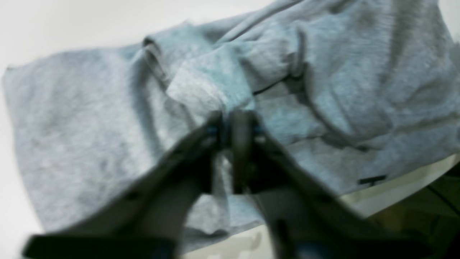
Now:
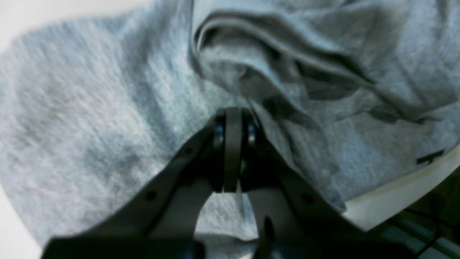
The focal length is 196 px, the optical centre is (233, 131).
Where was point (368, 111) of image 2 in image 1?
[321, 137]
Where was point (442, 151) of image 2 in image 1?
[385, 176]
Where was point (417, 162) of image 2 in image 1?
[360, 182]
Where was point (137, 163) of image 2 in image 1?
[129, 157]
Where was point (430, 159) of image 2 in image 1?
[372, 182]
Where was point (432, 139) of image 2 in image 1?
[373, 165]
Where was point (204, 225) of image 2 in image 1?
hidden
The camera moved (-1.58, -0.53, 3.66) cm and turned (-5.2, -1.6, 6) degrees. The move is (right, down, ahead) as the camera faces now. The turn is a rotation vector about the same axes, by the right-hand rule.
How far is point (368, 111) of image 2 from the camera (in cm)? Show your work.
Match in image 1: (321, 137)
Lens distortion: small
Without the rotation = (321, 137) rotated by (5.2, 1.6, -6) degrees = (327, 110)
Shift in x = 327 - 368 = -41 px
Pixels from centre = 327 - 233 = 94 px
Depth = (focal length * move right - pixels from centre * move ahead) / shift = (196 * (-1.58) - 94 * 3.66) / (-41) = (-309.68 - 344.04) / (-41) = -653.72 / (-41) = 15.9 cm
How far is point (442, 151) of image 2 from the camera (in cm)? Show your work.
Match in image 1: (385, 176)
Lens distortion: too large to triangulate
Depth: about 16.8 cm
